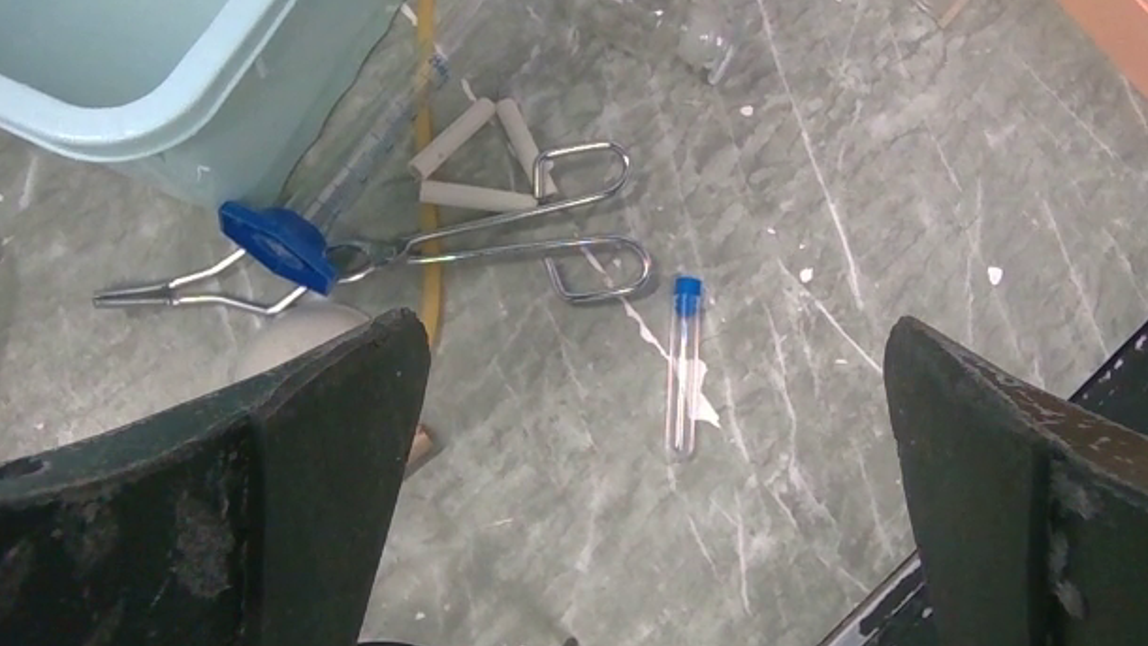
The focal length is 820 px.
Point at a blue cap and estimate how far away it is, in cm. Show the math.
Position in the image: (281, 240)
Edges: (225, 203), (336, 277)
Size in the image = √((336 - 225)² + (277 - 203)²) = 133 px
Actual size ≈ 5.1 cm
Depth = focal length × actual size / size in the image = 820 × 5.1 / 133 = 31.4 cm
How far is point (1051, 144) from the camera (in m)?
0.47
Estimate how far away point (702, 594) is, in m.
0.36
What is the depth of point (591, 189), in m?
0.41
